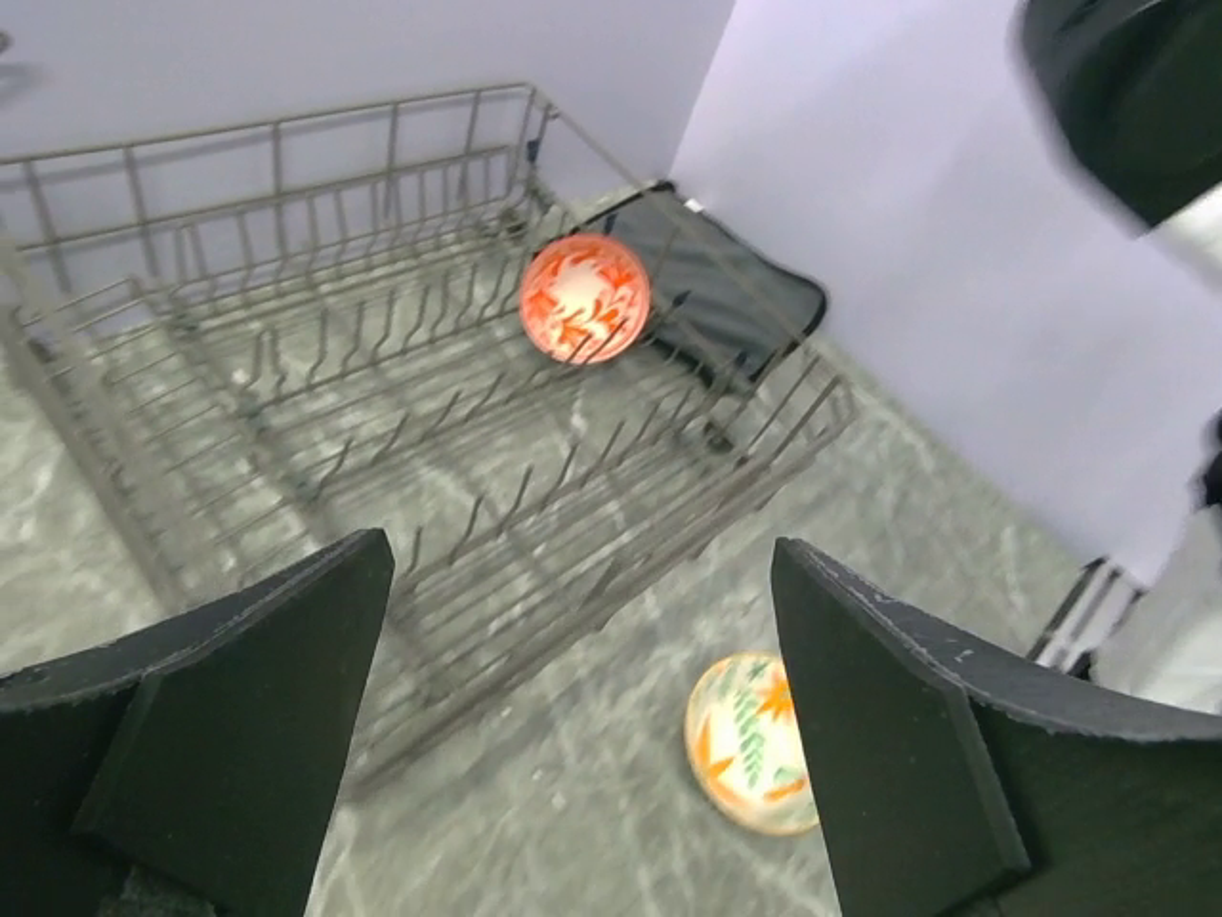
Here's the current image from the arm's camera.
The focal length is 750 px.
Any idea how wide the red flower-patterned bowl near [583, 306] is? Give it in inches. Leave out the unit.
4.5

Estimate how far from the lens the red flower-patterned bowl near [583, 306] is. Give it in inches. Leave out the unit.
27.5

